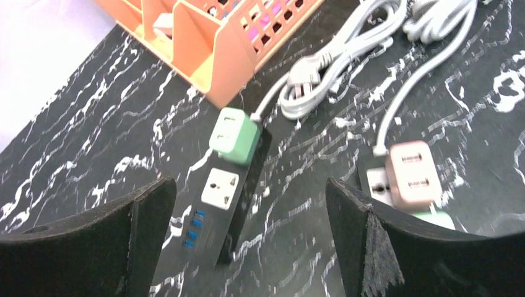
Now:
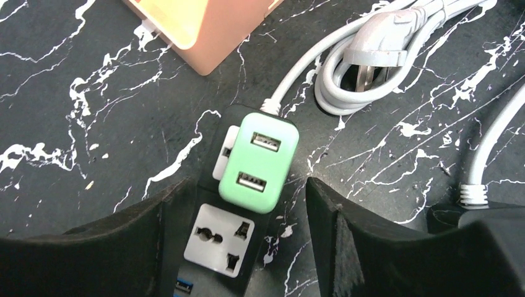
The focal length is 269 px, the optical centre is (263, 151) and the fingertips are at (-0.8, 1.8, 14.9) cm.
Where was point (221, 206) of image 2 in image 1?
[221, 168]
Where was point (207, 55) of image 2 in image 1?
[220, 96]
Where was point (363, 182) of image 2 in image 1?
[312, 155]
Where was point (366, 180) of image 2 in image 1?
[315, 154]
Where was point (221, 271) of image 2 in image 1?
[220, 206]
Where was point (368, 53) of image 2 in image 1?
[294, 78]
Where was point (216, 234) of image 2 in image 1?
[218, 186]
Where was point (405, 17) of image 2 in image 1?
[313, 57]
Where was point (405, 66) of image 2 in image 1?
[323, 82]
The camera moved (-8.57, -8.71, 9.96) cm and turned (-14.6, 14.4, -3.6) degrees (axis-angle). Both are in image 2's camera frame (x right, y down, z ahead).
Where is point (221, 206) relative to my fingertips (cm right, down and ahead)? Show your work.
Same point in image 1: (221, 168)
Lens distortion: small
With the camera's turn undone = (221, 168) rotated by (14.6, -14.4, 3.6) degrees = (147, 92)
Disparity in y = 92 - 206 = -114 px
Pixels from centre = 92 - 151 = -59 px
Depth = (focal length × move down - pixels from centre × move ahead) / disparity = (269 × (-8.71) - (-59) × 9.96) / (-114) = (-2342.99 - (-587.64)) / (-114) = -1755.35 / (-114) = 15.4 cm
Right of the camera = (x - centre x) × depth / focal length = (221 - 263) × 15.4 / 269 = -2.4 cm
Down from the camera = (y - centre y) × depth / focal length = (206 - 151) × 15.4 / 269 = 3.1 cm
Offset = (right, down, depth) - fingertips = (-2.4, 3.1, 15.4) - (-0.8, 1.8, 14.9) = (-1.6, 1.3, 0.5) cm
Between the fingers? maybe
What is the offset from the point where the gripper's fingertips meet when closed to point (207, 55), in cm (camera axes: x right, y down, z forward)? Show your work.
Same point in image 1: (220, 96)
Lens distortion: small
With the camera's turn undone = (220, 96) rotated by (14.6, -14.4, 3.6) degrees = (144, 5)
Disparity in x = 144 - 207 = -63 px
Pixels from centre = 144 - 263 = -119 px
Depth = (focal length × move right - pixels from centre × move ahead) / disparity = (269 × (-8.57) - (-119) × 9.96) / (-63) = (-2305.33 - (-1185.24)) / (-63) = -1120.09 / (-63) = 17.8 cm
Right of the camera = (x - centre x) × depth / focal length = (207 - 263) × 17.8 / 269 = -3.7 cm
Down from the camera = (y - centre y) × depth / focal length = (55 - 151) × 17.8 / 269 = -6.4 cm
Offset = (right, down, depth) - fingertips = (-3.7, -6.4, 17.8) - (-0.8, 1.8, 14.9) = (-2.9, -8.2, 2.9) cm
Between the fingers? no
